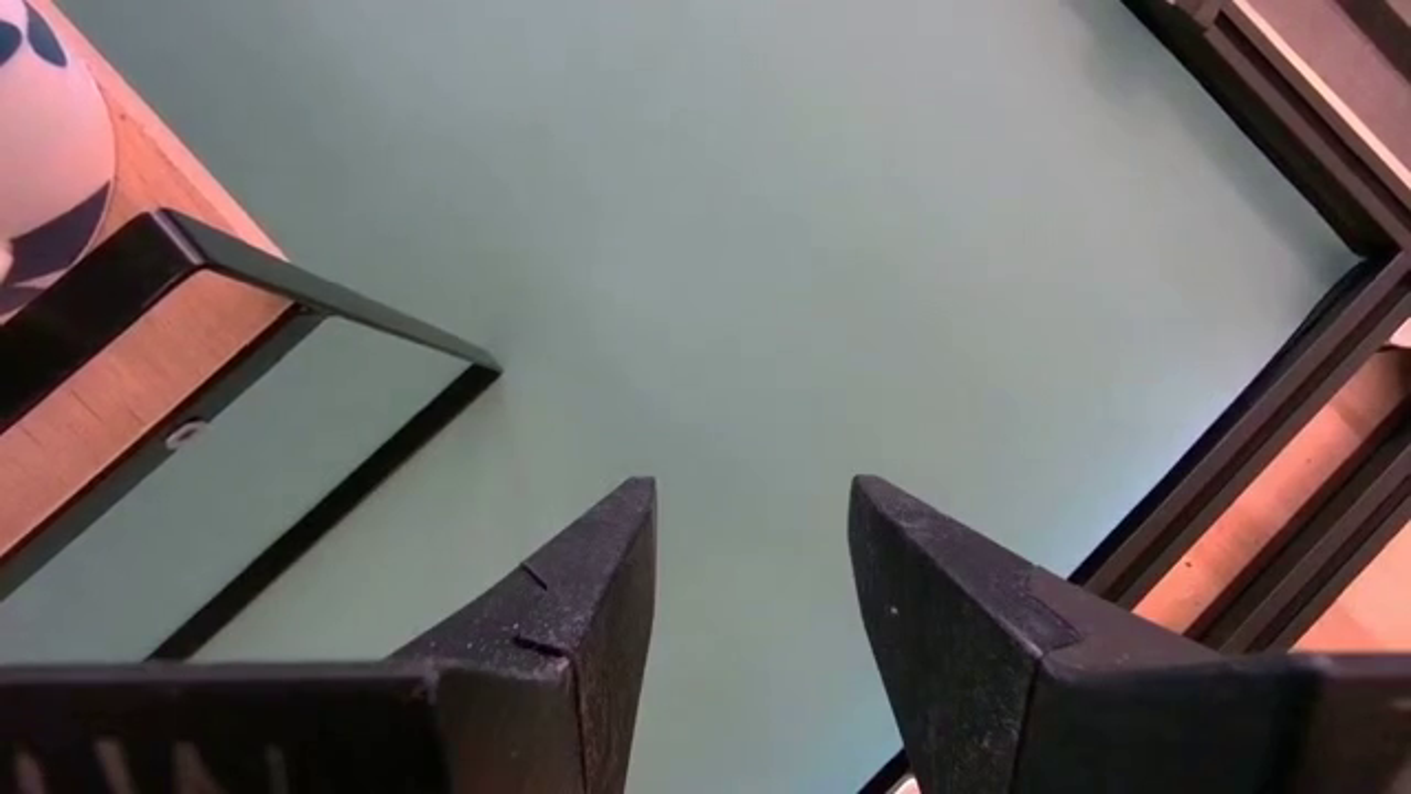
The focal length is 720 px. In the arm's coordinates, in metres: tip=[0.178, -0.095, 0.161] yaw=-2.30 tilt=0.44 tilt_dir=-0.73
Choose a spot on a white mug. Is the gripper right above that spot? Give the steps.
White mug: at (56, 124)
Where the gripper would land: (730, 480)
Error right in the picture ≈ -0.117 m
Error up in the picture ≈ 0.063 m
Picture right, in the arm's axes = (cos(yaw), sin(yaw)) = (cos(-2.30), sin(-2.30)) = (-0.666, -0.746)
Picture up, in the arm's axes = (-sin(yaw), cos(yaw)) = (0.746, -0.666)
Move = error right · picture right + error up · picture up = -0.117 · (-0.666, -0.746) + 0.063 · (0.746, -0.666) = (0.125, 0.045) m
Target = tip + move = (0.178, -0.095) + (0.125, 0.045) = (0.303, -0.050) m
Length of the move = √(0.125² + 0.045²) = 0.133 m
Lined up (within 0.02 m)? 0.133 ≥ 0.02, so no
